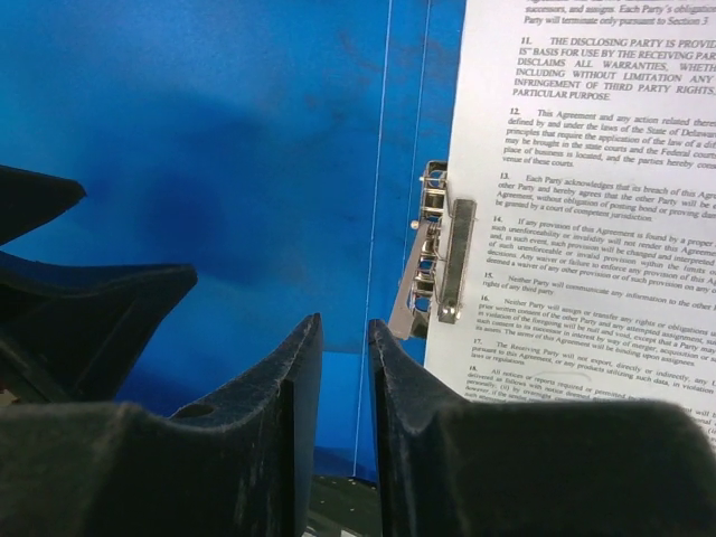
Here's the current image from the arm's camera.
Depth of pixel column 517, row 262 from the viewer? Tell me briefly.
The camera sees pixel column 517, row 262 at a depth of 232 millimetres.
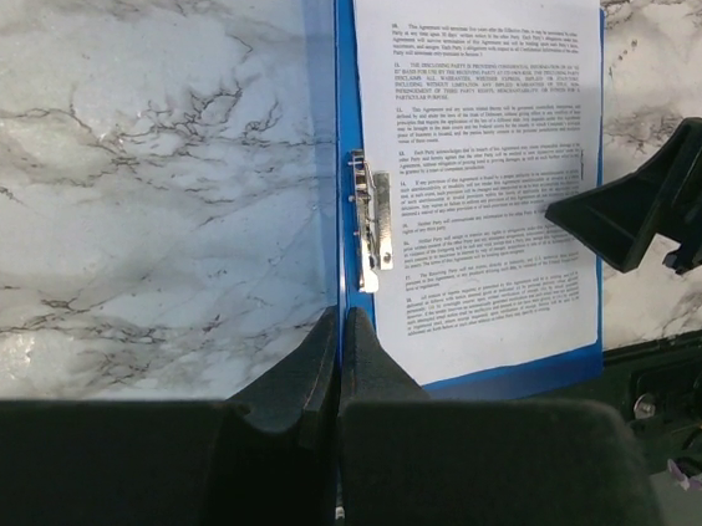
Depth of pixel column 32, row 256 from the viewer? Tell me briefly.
The camera sees pixel column 32, row 256 at a depth of 282 millimetres.
